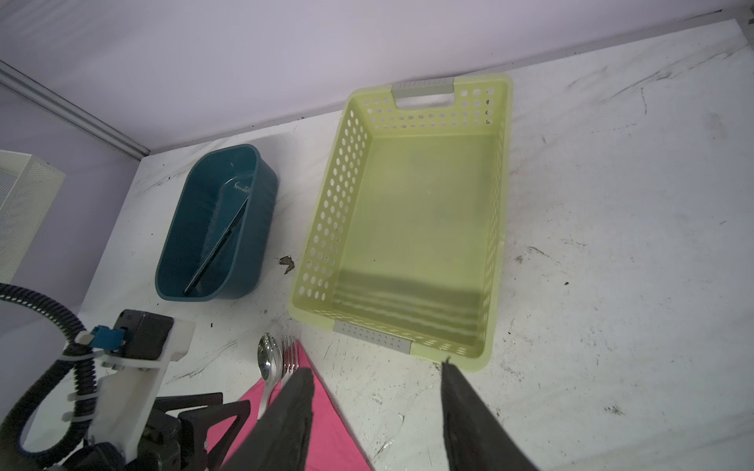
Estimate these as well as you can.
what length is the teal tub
Approximately 26.0 cm.

